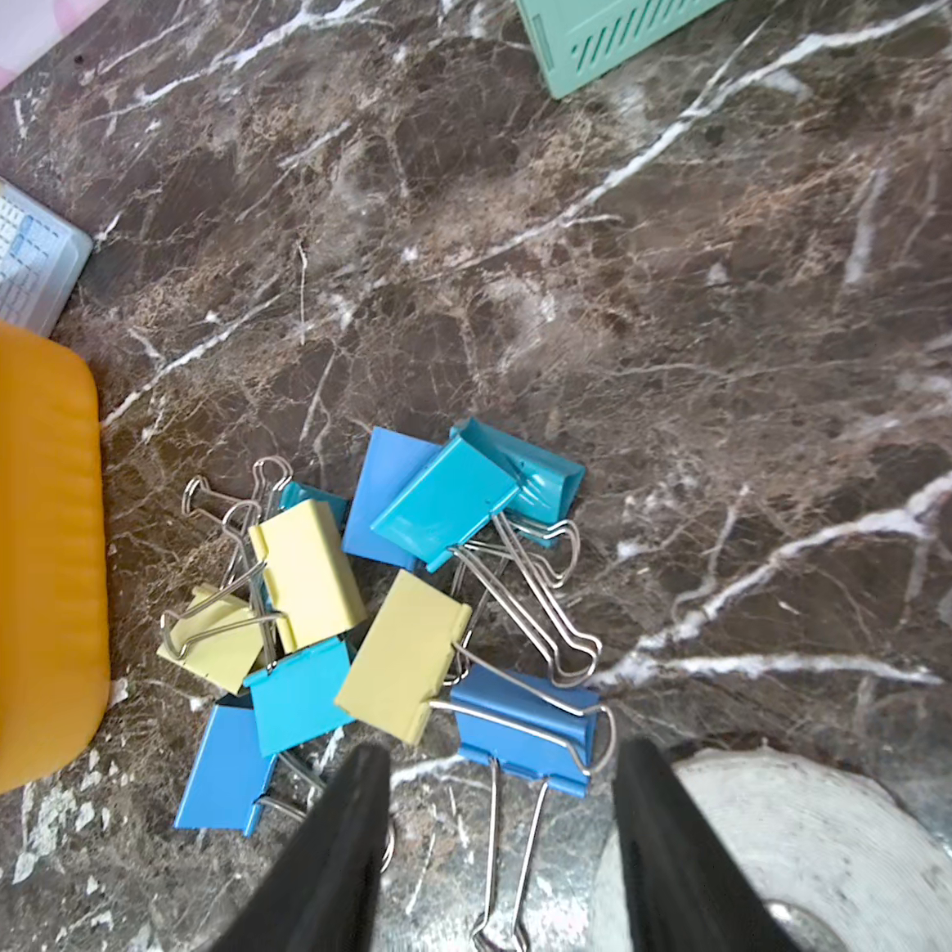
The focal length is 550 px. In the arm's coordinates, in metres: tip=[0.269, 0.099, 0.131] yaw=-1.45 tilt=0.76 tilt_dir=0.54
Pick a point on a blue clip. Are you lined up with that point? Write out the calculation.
Blue clip: pixel (523, 728)
Going straight down, the gripper lands at: (614, 680)
Offset right in the picture ≈ -0.027 m
Offset up in the picture ≈ -0.013 m
Picture right, in the arm's axes = (cos(yaw), sin(yaw)) = (cos(-1.45), sin(-1.45)) = (0.121, -0.993)
Picture up, in the arm's axes = (-sin(yaw), cos(yaw)) = (0.993, 0.121)
Move = offset right × picture right + offset up × picture up = -0.027 × (0.121, -0.993) + (-0.013) × (0.993, 0.121) = (-0.016, 0.025) m
New position = tip + move = (0.269, 0.099) + (-0.016, 0.025) = (0.253, 0.124) m
Distance to move = √((-0.016)² + 0.025²) = 0.030 m
Lined up (within 0.02 m)? 0.030 ≥ 0.02, so no
